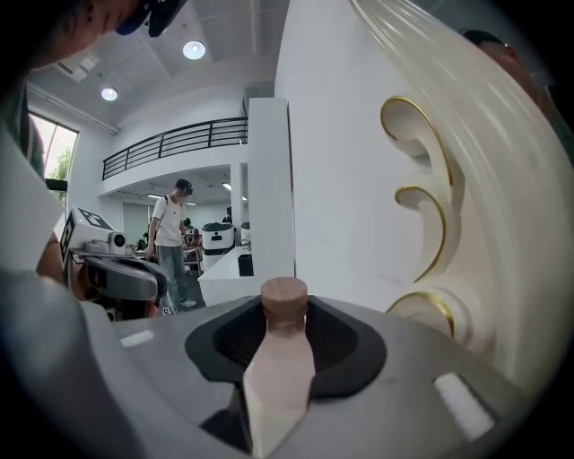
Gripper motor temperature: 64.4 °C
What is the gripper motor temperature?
The gripper motor temperature is 64.4 °C.
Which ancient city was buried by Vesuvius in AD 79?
Pompeii
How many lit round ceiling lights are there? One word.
Two
Measure point (x=191, y=286) to point (x=245, y=104), straight line. [metres] A rough figure will do.
4.7 meters
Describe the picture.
A fisheye view from a gripper shows a wooden-looking knob between its fingers, a white piece with curled, gold-edged ornaments on the right, and a bright room with people and an upper level behind.
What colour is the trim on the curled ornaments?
The trim on the curled ornaments is gold.
Pick the nearer of the balcony railing at (x=175, y=144) and point (x=245, y=104).
The balcony railing at (x=175, y=144)
